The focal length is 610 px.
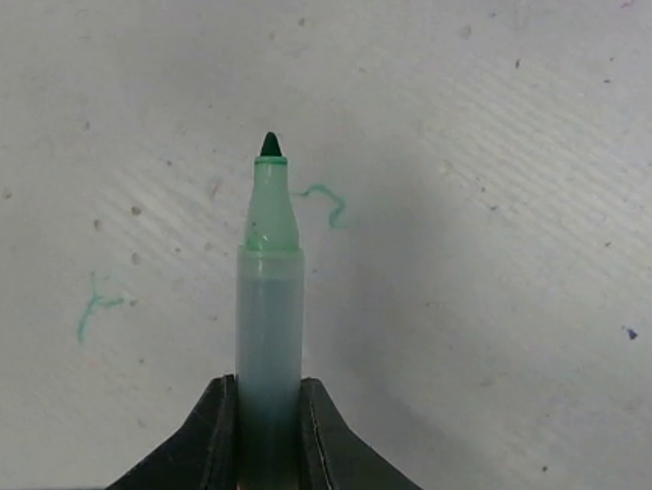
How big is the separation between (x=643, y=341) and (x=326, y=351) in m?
0.093

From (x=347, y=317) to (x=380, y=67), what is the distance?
0.250 feet

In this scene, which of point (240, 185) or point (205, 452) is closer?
point (205, 452)

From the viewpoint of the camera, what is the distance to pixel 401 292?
19.1 cm

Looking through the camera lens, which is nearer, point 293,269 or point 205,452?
point 205,452

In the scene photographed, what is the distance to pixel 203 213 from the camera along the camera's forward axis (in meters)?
0.199

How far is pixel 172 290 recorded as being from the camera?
20.4 centimetres

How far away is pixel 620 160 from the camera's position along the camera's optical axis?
0.179 meters

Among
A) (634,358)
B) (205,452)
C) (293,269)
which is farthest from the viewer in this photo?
(634,358)

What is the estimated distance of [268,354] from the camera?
12.7 centimetres

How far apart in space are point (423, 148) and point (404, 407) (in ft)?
0.265

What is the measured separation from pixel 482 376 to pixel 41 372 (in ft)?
0.511

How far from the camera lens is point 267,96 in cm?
19.3

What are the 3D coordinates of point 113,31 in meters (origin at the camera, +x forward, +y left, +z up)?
(0.199, 0.069, 0.070)

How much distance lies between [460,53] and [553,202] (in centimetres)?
5.0

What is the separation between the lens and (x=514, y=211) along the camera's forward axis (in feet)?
0.605

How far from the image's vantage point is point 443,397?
7.56 inches

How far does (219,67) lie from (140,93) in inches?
1.11

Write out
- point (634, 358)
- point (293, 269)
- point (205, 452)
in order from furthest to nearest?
point (634, 358) → point (293, 269) → point (205, 452)

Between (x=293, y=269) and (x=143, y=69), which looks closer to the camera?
(x=293, y=269)

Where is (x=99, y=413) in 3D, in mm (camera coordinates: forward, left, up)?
(212, 82, -61)

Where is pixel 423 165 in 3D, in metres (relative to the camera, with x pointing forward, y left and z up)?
(0.187, -0.029, 0.024)

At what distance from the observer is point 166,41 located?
0.644 feet
